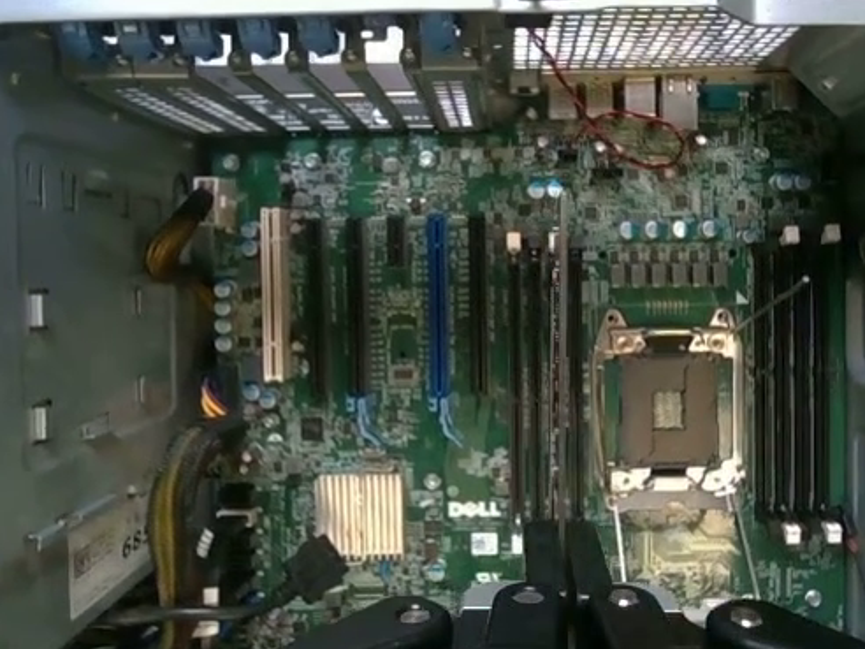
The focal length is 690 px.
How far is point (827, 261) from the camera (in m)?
0.35
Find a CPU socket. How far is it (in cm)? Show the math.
Pixel: (665, 382)
Edge pixels: (668, 328), (668, 505)
Apparent size = 505 - 328 = 177 px
Real size ≈ 8.9 cm
Depth = focal length × real size / apparent size = 690 × 8.9 / 177 = 34.7 cm
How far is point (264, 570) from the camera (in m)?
0.36
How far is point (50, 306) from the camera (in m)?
0.24
